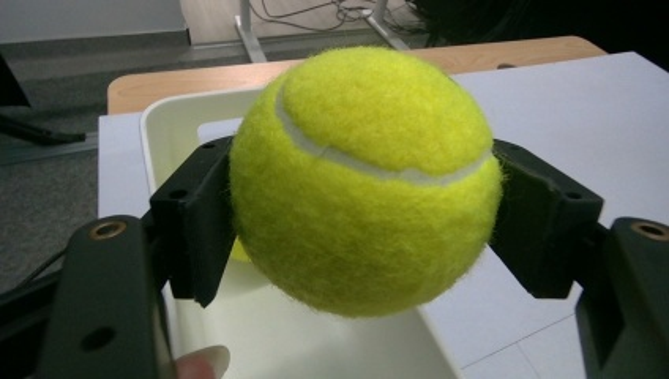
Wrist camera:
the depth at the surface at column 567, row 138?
approximately 399 millimetres

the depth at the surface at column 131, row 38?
approximately 1587 millimetres

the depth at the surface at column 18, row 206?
approximately 1018 millimetres

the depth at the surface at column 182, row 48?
approximately 1675 millimetres

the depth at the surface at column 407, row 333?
approximately 153 millimetres

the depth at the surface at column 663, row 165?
approximately 394 millimetres

